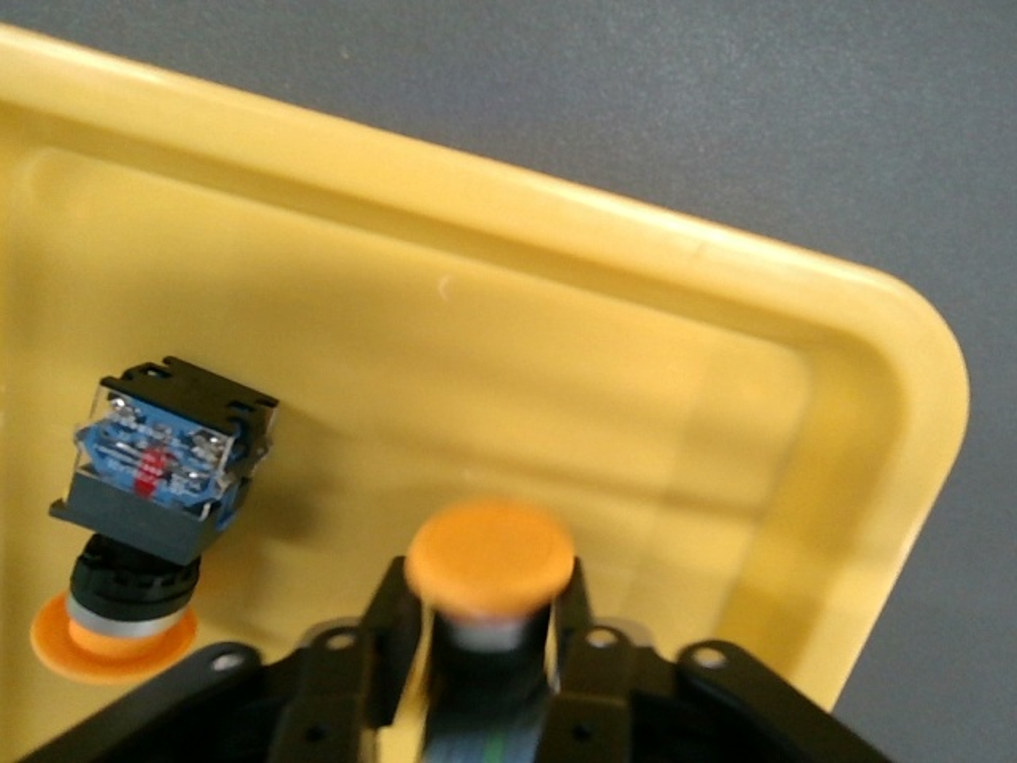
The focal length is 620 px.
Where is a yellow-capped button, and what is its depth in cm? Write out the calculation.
Position in the image: (488, 560)
Opposite edges: (406, 560), (574, 560)
Size in the image = 574 - 406 = 168 px
Physical size ≈ 3.7 cm
Depth = focal length * physical size / size in the image = 620 * 3.7 / 168 = 13.7 cm
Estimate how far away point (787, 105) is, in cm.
15.1
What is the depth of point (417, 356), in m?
0.167
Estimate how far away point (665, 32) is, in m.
0.147
